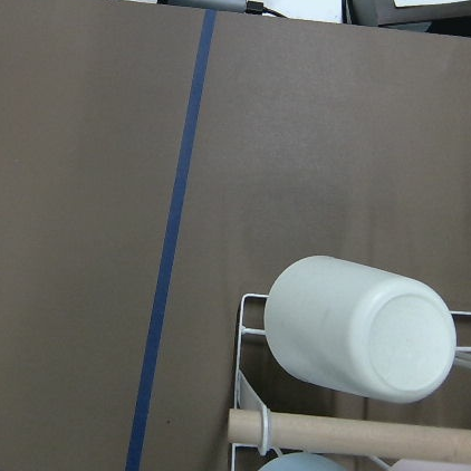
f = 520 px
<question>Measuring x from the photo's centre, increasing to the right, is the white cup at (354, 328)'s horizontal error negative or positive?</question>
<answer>positive</answer>
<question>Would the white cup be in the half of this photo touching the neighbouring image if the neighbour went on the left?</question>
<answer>no</answer>
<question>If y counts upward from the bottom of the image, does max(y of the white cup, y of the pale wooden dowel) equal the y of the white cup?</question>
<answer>yes</answer>
